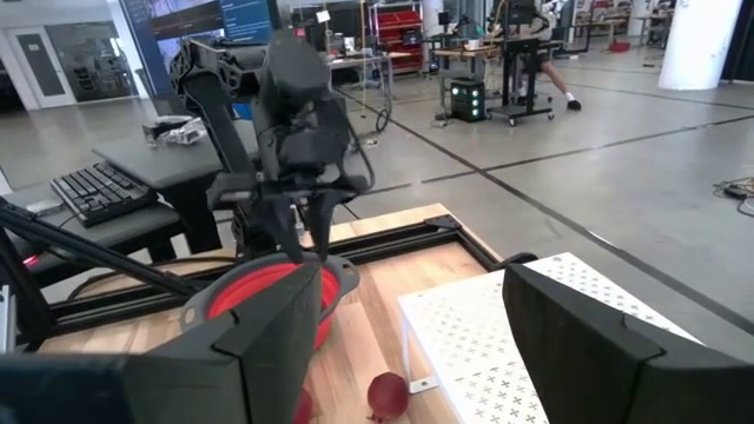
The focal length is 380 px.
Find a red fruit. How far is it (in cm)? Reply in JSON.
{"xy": [389, 388], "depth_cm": 42.2}
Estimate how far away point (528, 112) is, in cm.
467.0
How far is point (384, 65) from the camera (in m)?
5.714
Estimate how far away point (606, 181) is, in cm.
296.9
